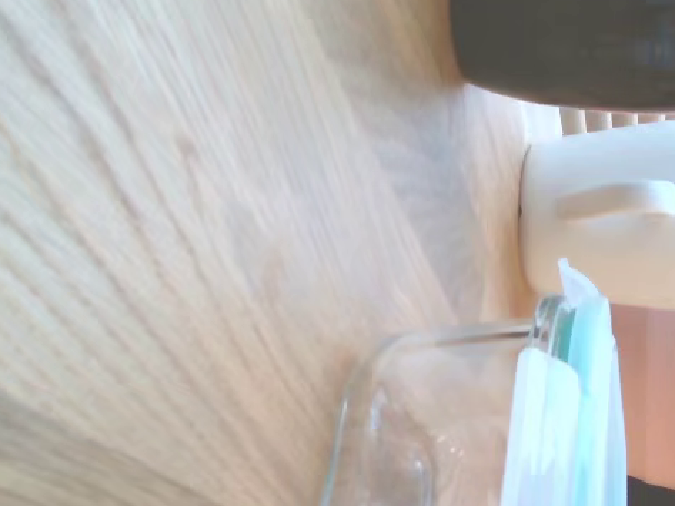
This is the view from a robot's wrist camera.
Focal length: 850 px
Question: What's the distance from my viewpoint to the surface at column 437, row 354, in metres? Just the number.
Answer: 0.212

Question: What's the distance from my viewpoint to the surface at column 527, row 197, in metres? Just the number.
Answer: 0.452

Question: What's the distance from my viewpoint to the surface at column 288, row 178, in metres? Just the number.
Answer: 0.184

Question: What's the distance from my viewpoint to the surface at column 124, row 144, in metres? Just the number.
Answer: 0.131

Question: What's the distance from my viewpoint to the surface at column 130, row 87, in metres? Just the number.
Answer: 0.132

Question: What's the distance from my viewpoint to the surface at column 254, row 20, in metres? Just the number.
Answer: 0.169

